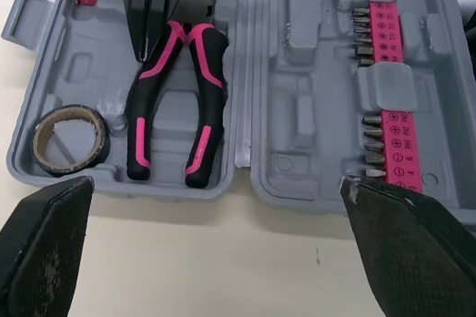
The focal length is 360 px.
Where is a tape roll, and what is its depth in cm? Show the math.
Pixel: (67, 113)
Opposite edges: (31, 151), (106, 127)
Size in pixels = √((106 - 31)² + (151 - 127)²) = 79 px
Actual size ≈ 4.1 cm
Depth = focal length · actual size / size in pixels = 360 · 4.1 / 79 = 18.7 cm
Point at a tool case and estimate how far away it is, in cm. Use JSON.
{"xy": [301, 95], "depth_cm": 20.3}
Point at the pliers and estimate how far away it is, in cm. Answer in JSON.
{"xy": [207, 43], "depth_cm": 21.0}
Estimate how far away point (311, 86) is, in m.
0.21
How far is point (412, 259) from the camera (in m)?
0.07
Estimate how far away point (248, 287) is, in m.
0.17
